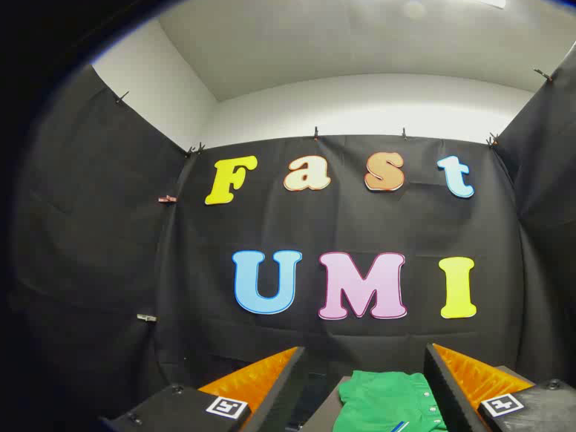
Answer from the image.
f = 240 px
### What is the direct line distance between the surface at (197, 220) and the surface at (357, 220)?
86.0 cm

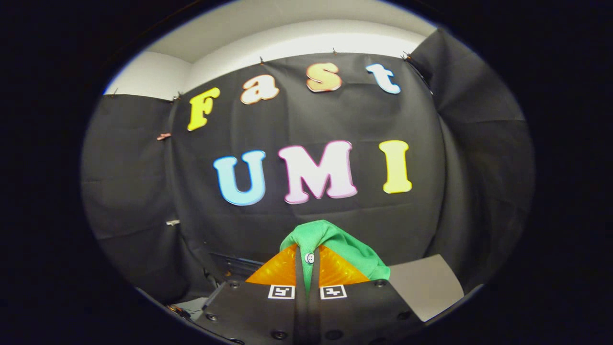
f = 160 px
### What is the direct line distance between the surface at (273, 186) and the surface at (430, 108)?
104.9 cm

